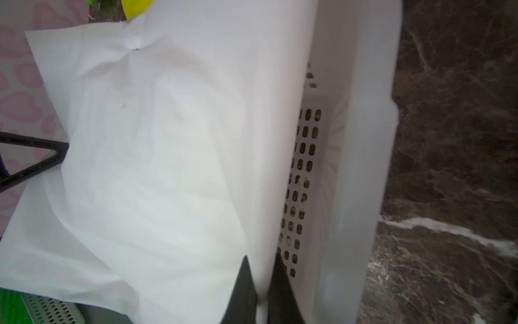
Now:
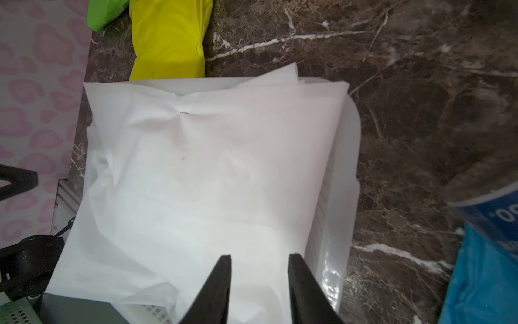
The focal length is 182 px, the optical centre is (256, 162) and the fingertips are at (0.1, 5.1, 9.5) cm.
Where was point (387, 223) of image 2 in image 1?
[434, 189]
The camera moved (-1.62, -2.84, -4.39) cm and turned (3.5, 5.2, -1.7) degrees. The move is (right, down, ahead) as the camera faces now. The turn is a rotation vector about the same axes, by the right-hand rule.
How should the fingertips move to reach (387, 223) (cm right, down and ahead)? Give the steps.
Same point in image 1: (434, 189)
Lens distortion: small, but non-square pixels can throw off triangulation
Estimated depth ~ 19.5 cm
Right of the camera ~ 14.1 cm
Down from the camera ~ 6.1 cm
From the fingertips = (right, down, depth) - fingertips = (14.1, 6.1, 19.5) - (0.1, 5.1, 9.5) = (14.0, 1.0, 10.0) cm
Between the fingers? no
